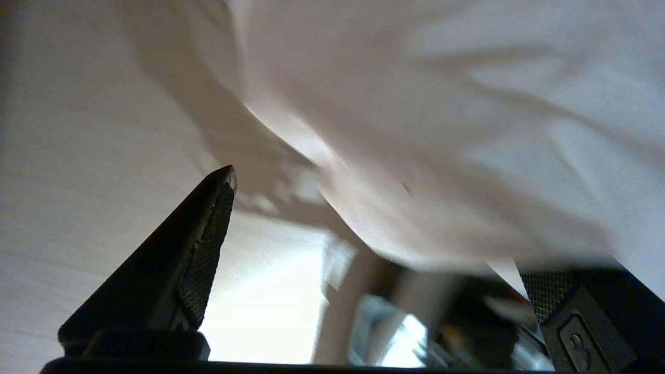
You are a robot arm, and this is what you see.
(1) what is distance of point [163, 76] to the camera
No need to be exact.
Solution: 816 millimeters.
(2) Estimate the distance from the camera to point [51, 265]. No need to be exact.
Solution: 879 millimeters.
(3) What's the camera depth reading for point [332, 269]? No need to be exact.
Solution: 873 millimeters.
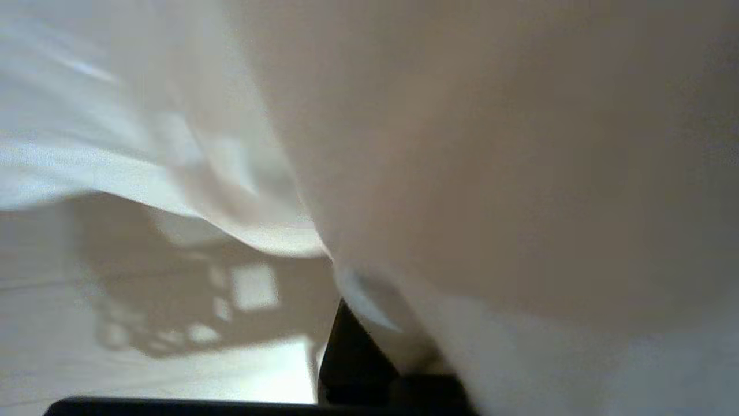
(4) what is distance of point [79, 246] to the camera
No need to be exact.
Solution: 655 millimeters.
(5) Estimate the distance from the camera to point [74, 318]. No need to be exact.
Solution: 653 millimeters.
(6) What's the camera depth reading for point [62, 277]? No need to be exact.
Solution: 651 millimeters.
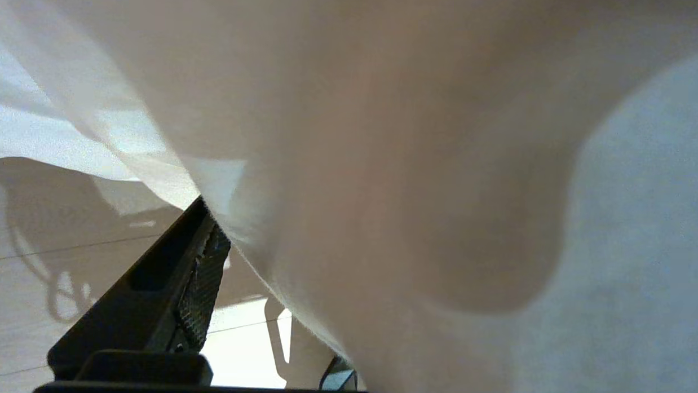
(7) what is distance of the floor located at [69, 248] to the camera
No need to be exact.
Solution: 626 millimeters.
(8) Estimate the distance from the camera to point [88, 253]. No need to be exact.
Solution: 632 millimeters.
(9) What's the camera depth reading for point [235, 299]? No need to be exact.
Solution: 683 millimeters.
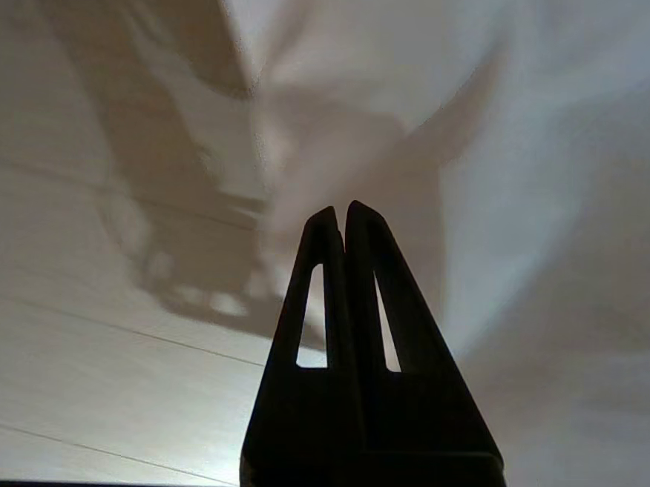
(10) what is distance of point [210, 340] to the camera
No need to be exact.
Solution: 730 millimeters.
(11) Estimate the distance from the camera to point [58, 61]. No need to be exact.
Solution: 675 millimeters.
(12) What's the camera depth reading for point [214, 269]? No need to be exact.
Solution: 722 millimeters.
